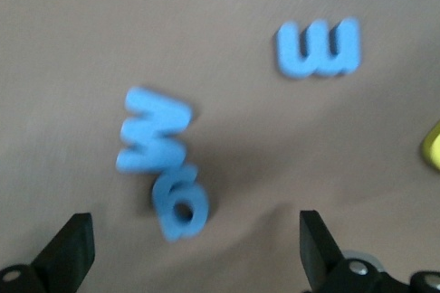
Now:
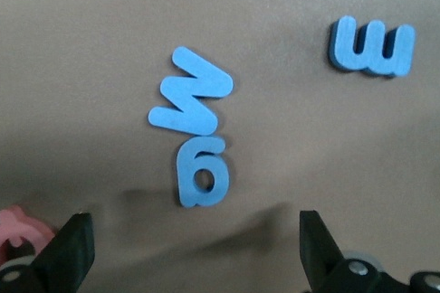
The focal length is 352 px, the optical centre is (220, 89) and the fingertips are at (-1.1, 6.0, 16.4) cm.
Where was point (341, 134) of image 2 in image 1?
[307, 138]
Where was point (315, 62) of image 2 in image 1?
[266, 76]
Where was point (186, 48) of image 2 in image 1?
[138, 87]
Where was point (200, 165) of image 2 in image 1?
[176, 197]
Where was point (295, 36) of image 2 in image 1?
[241, 53]
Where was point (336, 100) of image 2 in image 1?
[295, 108]
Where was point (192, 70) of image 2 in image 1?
[148, 108]
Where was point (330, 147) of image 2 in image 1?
[301, 152]
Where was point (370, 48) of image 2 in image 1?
[317, 49]
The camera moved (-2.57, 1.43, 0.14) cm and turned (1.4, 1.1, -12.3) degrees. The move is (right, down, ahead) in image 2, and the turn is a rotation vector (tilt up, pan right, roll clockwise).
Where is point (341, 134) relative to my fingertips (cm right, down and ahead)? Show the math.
Same point in image 1: (307, 138)
Lens distortion: small
With the camera's turn undone = (307, 138) rotated by (-1.4, -1.1, 12.3) degrees = (287, 163)
Disparity in x = 287 - 341 = -54 px
Pixels from centre = 287 - 220 = 67 px
Depth = (focal length * move right - pixels from centre * move ahead) / disparity = (352 * (-2.57) - 67 * 0.14) / (-54) = (-904.64 - 9.38) / (-54) = -914.02 / (-54) = 16.9 cm
Right of the camera = (x - centre x) * depth / focal length = (341 - 220) * 16.9 / 352 = 5.8 cm
Down from the camera = (y - centre y) * depth / focal length = (134 - 89) * 16.9 / 352 = 2.2 cm
From the fingertips = (right, down, depth) - fingertips = (5.8, 2.2, 16.9) - (-1.1, 6.0, 16.4) = (6.9, -3.8, 0.5) cm
Would closing now pinch that exact spot? no
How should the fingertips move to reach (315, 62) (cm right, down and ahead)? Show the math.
Same point in image 1: (266, 76)
Lens distortion: small
With the camera's turn undone = (266, 76) rotated by (-1.4, -1.1, 12.3) degrees = (260, 94)
Disparity in x = 260 - 315 = -55 px
Pixels from centre = 260 - 220 = 40 px
Depth = (focal length * move right - pixels from centre * move ahead) / disparity = (352 * (-2.57) - 40 * 0.14) / (-55) = (-904.64 - 5.6) / (-55) = -910.24 / (-55) = 16.5 cm
Right of the camera = (x - centre x) * depth / focal length = (315 - 220) * 16.5 / 352 = 4.5 cm
Down from the camera = (y - centre y) * depth / focal length = (62 - 89) * 16.5 / 352 = -1.3 cm
From the fingertips = (right, down, depth) - fingertips = (4.5, -1.3, 16.5) - (-1.1, 6.0, 16.4) = (5.6, -7.3, 0.1) cm
Would closing now pinch that exact spot? no
